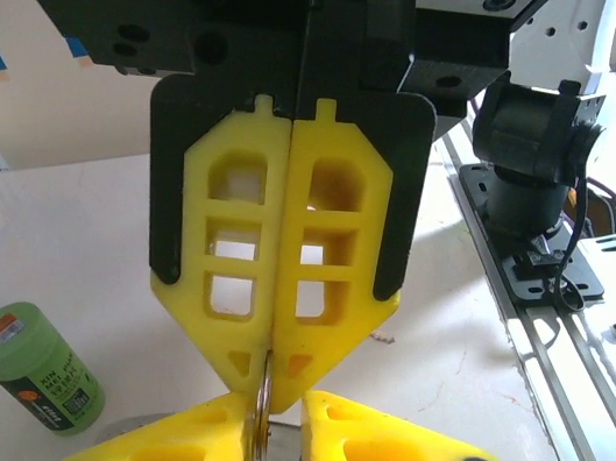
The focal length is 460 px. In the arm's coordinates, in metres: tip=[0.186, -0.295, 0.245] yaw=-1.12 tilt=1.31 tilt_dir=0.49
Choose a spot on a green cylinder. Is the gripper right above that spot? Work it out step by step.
Green cylinder: at (16, 345)
Where the gripper would land: (277, 415)
Gap right in the image ~ -0.193 m
Gap up in the image ~ 0.133 m
Image right, in the arm's axes = (cos(yaw), sin(yaw)) = (cos(-1.12), sin(-1.12)) = (0.436, -0.900)
Image up, in the arm's axes = (-sin(yaw), cos(yaw)) = (0.900, 0.436)
Move = gap right * image right + gap up * image up = -0.193 * (0.436, -0.900) + 0.133 * (0.900, 0.436) = (0.036, 0.232) m
New position = tip + move = (0.186, -0.295) + (0.036, 0.232) = (0.222, -0.063) m
Length of the move = sqrt(0.036**2 + 0.232**2) = 0.235 m
Lined up (within 0.02 m)? 0.235 >= 0.02, so no
